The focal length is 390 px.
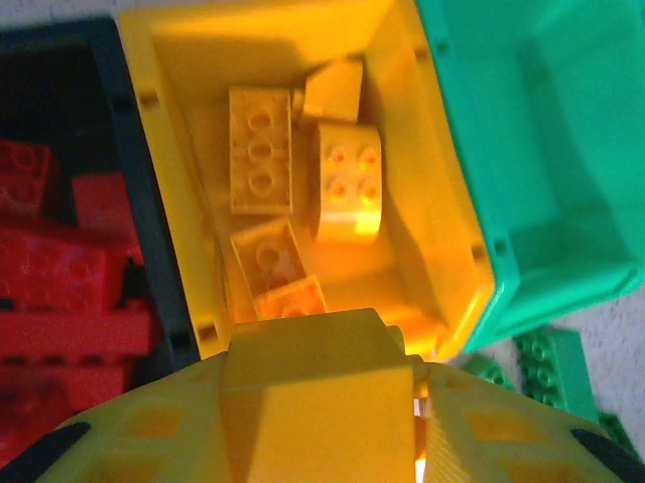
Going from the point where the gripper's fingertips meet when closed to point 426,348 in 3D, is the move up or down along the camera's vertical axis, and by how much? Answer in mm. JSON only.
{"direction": "down", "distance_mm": 20}

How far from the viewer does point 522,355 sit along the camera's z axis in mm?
248

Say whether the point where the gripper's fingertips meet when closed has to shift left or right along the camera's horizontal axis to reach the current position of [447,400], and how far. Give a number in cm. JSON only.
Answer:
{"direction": "right", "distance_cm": 2.1}

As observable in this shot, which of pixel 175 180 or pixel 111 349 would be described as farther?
pixel 111 349

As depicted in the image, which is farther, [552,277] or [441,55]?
[552,277]

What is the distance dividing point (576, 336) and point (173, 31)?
0.846 feet

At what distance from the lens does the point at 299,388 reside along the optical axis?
0.243ft

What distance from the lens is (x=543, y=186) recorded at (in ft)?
0.85

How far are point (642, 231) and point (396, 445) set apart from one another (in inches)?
8.45

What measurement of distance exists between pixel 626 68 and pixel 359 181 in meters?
0.15

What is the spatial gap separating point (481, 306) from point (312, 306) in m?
0.07

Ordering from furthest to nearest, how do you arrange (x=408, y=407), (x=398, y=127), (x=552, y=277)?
(x=552, y=277) > (x=398, y=127) > (x=408, y=407)

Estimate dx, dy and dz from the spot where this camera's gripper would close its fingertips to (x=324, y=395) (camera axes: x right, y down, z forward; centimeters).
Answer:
(-0.1, -0.5, -1.8)

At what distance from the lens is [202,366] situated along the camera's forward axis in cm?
8.6

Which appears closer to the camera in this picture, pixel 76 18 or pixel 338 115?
pixel 76 18

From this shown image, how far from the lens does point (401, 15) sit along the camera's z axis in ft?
0.54

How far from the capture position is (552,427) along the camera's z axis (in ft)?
0.20

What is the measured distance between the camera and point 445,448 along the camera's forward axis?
0.209 ft

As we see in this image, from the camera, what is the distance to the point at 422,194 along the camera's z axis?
186mm

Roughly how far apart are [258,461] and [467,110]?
6.07 inches

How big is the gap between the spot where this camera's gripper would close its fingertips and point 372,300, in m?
0.14

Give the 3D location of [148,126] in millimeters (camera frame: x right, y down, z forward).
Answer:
(-64, -42, 143)

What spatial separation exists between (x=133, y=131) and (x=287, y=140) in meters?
0.08

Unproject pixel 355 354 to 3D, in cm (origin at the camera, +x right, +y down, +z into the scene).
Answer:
(0.7, 2.4, 8.2)

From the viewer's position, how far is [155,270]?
0.464 ft

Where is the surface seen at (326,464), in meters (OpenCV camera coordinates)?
(0.001, 0.044, 0.077)

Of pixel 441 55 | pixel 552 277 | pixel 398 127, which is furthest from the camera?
pixel 552 277
